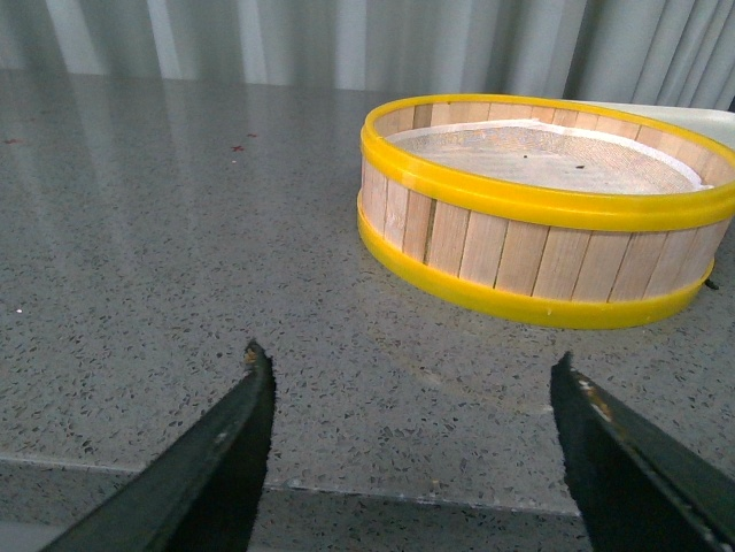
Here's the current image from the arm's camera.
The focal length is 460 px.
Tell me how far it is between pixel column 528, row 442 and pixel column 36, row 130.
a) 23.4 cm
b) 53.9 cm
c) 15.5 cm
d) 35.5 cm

b)

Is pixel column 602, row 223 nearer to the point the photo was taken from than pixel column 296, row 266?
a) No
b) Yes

b)

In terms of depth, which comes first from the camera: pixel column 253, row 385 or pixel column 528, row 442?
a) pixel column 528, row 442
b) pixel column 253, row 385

b)

